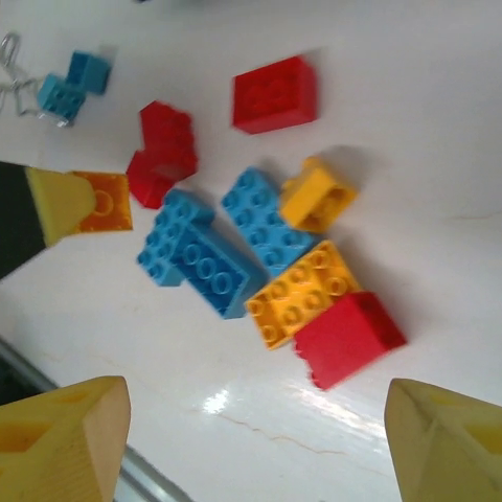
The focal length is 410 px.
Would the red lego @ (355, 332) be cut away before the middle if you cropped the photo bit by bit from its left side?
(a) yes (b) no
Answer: (b) no
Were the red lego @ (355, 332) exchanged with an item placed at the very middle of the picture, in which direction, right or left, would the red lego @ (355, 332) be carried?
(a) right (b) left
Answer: (b) left
